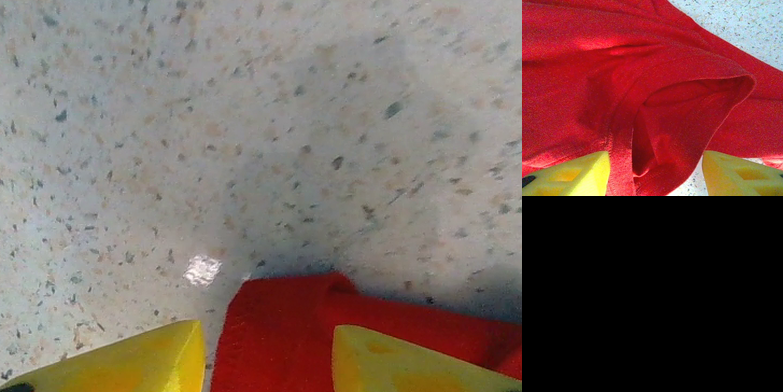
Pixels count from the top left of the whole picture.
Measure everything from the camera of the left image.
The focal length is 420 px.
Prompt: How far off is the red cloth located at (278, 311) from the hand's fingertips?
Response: 1.5 cm

